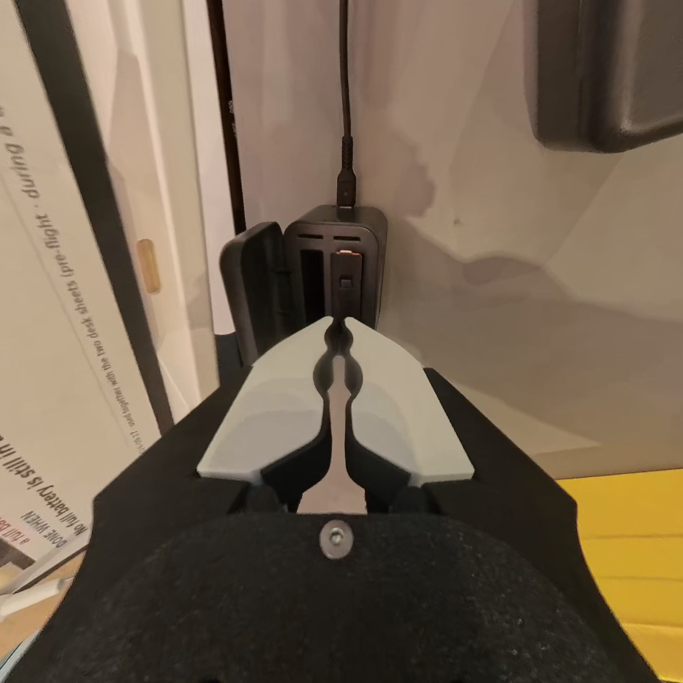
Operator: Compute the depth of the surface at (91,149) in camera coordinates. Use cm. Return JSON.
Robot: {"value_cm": 7.0}
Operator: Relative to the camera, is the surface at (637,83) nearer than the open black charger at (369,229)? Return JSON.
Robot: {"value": true}
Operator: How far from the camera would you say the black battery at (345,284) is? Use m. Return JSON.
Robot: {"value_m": 0.145}
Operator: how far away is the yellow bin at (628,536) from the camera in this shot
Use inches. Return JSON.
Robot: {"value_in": 8.2}
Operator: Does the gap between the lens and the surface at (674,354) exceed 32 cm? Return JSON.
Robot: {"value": false}
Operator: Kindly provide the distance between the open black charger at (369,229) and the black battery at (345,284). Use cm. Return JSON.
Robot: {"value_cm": 2.9}
